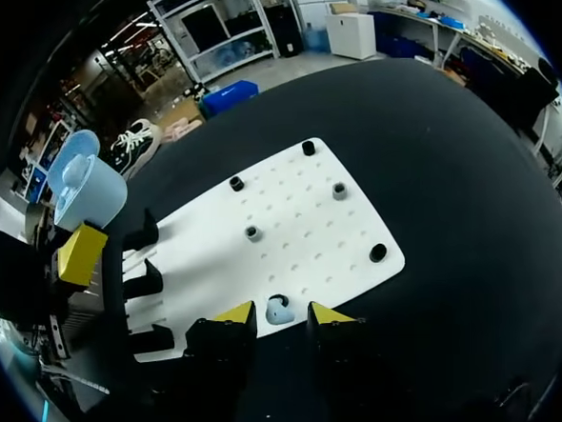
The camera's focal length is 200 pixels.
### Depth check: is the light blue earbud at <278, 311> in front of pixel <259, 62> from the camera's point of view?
Yes.

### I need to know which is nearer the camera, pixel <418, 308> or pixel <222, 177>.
Pixel <418, 308>.

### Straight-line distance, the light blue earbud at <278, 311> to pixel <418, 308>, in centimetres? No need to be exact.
Looks like 11cm.

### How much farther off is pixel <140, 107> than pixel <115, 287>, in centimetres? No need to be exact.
Roughly 321cm farther from the camera.

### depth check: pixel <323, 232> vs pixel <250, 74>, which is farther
That would be pixel <250, 74>.

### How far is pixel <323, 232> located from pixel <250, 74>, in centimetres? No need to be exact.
Straight line: 277cm.

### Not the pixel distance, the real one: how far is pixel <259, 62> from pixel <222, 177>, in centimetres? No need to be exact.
My estimate is 310cm.

